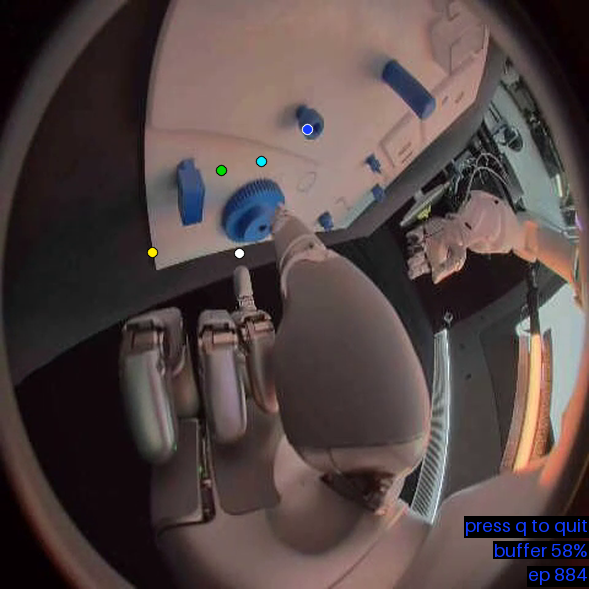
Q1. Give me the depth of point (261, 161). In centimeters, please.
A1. Point (261, 161) sits about 10.7 centimetres away.

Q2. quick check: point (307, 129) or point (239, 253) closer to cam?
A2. Point (307, 129), I think.

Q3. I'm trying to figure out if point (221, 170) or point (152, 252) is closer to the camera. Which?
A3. Looks like point (221, 170).

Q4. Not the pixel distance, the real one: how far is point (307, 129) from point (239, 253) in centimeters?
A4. The distance is about 17.2 centimetres.

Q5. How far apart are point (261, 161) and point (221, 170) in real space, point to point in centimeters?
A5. 3.0 centimetres

